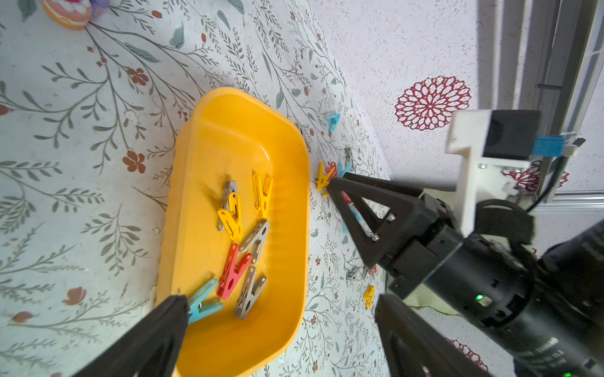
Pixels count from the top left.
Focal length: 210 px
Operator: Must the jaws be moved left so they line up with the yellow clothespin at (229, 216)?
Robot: Yes
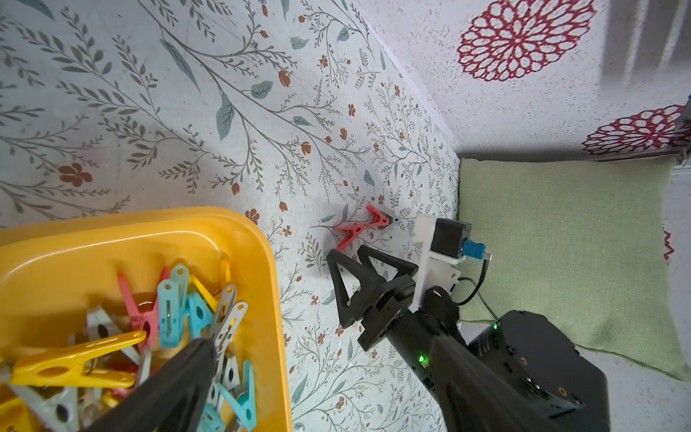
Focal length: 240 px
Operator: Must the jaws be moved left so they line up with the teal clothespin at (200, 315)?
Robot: Yes
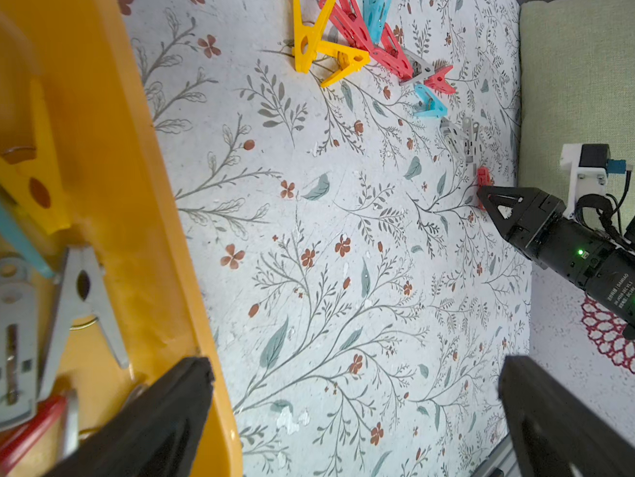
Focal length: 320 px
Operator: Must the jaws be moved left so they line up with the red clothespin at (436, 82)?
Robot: No
